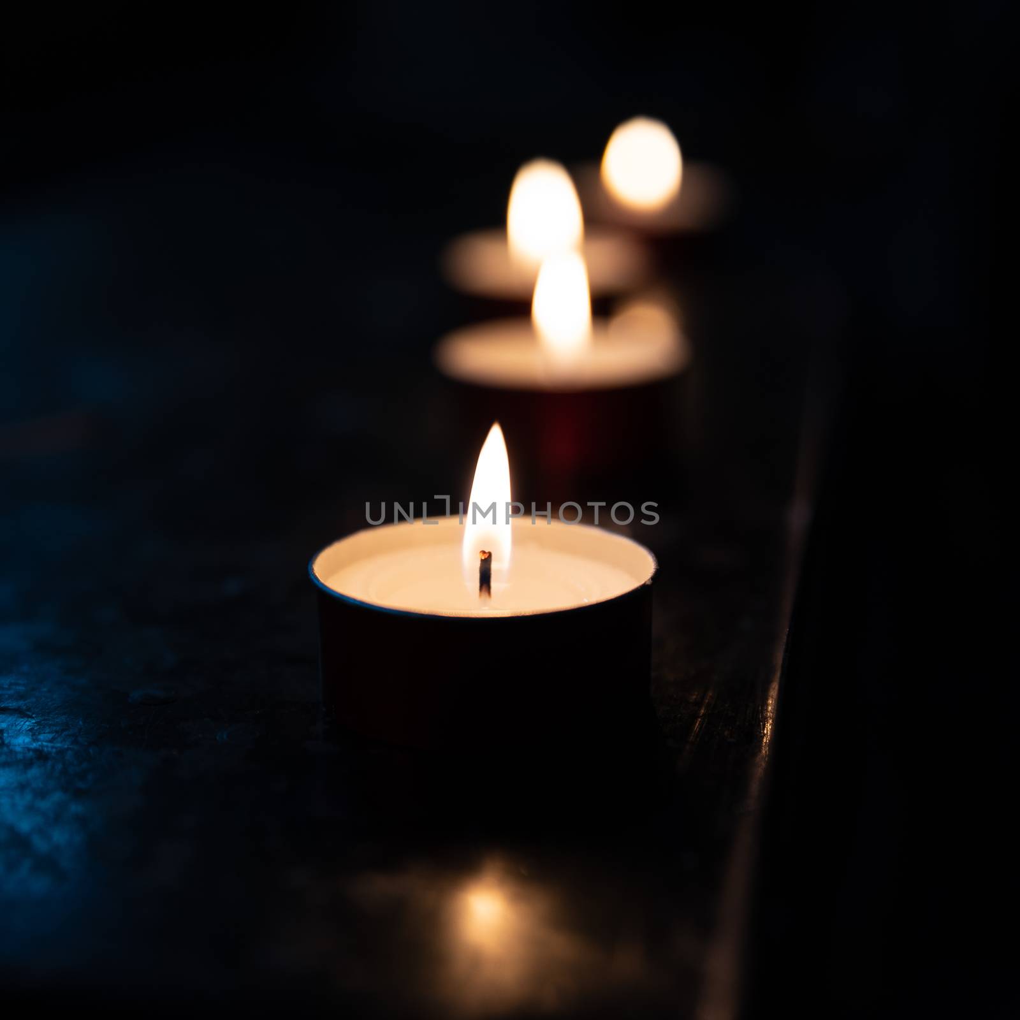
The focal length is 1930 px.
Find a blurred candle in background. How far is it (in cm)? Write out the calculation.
Location: (540, 241)
Edges: (444, 251), (637, 241)
Apparent size = sqrt((637 - 444)^2 + (251 - 241)^2) = 193 px
Actual size ≈ 4.3 cm
Depth = focal length * actual size / apparent size = 1930 * 4.3 / 193 = 43.0 cm
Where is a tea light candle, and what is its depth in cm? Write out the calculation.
Location: (484, 623)
Edges: (321, 630), (649, 620)
Apparent size = sqrt((649 - 321)^2 + (630 - 620)^2) = 328 px
Actual size ≈ 3.4 cm
Depth = focal length * actual size / apparent size = 1930 * 3.4 / 328 = 20.0 cm
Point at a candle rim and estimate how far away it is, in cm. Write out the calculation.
Location: (470, 615)
Edges: (311, 579), (657, 575)
Apparent size = sqrt((657 - 311)^2 + (579 - 575)^2) = 346 px
Actual size ≈ 3.6 cm
Depth = focal length * actual size / apparent size = 1930 * 3.6 / 346 = 20.1 cm
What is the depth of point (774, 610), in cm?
24.4
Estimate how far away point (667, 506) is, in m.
0.291
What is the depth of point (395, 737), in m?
0.201
